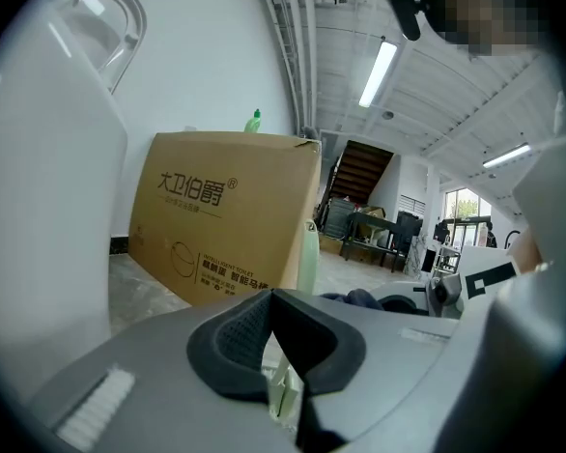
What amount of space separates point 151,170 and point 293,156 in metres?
0.63

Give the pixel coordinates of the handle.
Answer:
[307,254]

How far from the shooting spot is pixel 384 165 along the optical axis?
3284 millimetres

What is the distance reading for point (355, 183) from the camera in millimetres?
4037

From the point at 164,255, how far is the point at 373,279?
1971 mm

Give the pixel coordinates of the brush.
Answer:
[284, 394]

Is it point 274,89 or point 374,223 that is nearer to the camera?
point 274,89

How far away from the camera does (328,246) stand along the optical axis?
9.352ft

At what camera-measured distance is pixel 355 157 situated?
11.210 ft

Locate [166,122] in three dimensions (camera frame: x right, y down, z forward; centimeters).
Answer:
(-59.9, -54.1, 51.5)

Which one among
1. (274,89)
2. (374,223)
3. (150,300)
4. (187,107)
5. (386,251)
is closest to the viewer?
(150,300)

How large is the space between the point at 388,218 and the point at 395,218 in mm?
165

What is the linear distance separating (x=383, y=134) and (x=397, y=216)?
6.017 ft

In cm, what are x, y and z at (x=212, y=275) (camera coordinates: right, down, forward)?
(-22.4, 16.3, 43.1)

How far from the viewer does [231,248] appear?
42.0 centimetres

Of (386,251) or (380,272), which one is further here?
(386,251)

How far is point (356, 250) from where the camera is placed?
2712mm

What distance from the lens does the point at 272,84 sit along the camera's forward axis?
4.532 ft

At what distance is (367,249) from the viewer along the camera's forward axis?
103.69 inches
